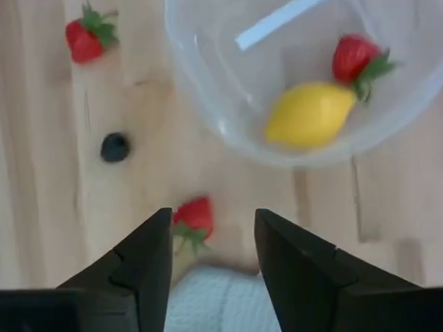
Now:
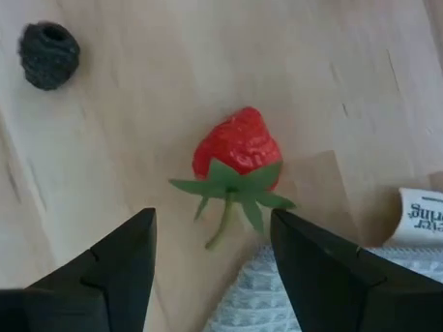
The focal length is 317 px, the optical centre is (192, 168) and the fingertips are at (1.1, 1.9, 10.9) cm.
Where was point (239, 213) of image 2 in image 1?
[189, 246]
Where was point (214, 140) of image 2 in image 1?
[182, 211]
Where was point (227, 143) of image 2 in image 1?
[188, 214]
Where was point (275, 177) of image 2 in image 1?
[208, 233]
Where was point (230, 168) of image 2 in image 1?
[187, 225]
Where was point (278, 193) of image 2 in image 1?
[209, 240]
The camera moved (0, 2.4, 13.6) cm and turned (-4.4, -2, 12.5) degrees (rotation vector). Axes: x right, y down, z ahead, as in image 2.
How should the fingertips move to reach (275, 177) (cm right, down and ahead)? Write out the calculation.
Match in image 1: (208, 233)
Lens distortion: small
With the camera's turn undone = (208, 233) rotated by (4.4, 2, -12.5) degrees = (230, 202)
Disparity in x = 230 - 275 = -45 px
Pixels from centre = 230 - 192 = 38 px
Depth = (focal length * move right - pixels from centre * move ahead) / disparity = (317 * 0 - 38 * 13.6) / (-45) = (0 - 516.8) / (-45) = -516.8 / (-45) = 11.5 cm
Right of the camera = (x - centre x) * depth / focal length = (275 - 192) * 11.5 / 317 = 3.0 cm
Down from the camera = (y - centre y) * depth / focal length = (177 - 168) * 11.5 / 317 = 0.3 cm
From the fingertips = (right, down, depth) - fingertips = (3.0, 0.3, 11.5) - (1.1, 1.9, 10.9) = (1.9, -1.6, 0.6) cm
Would the fingertips close on that exact spot? maybe
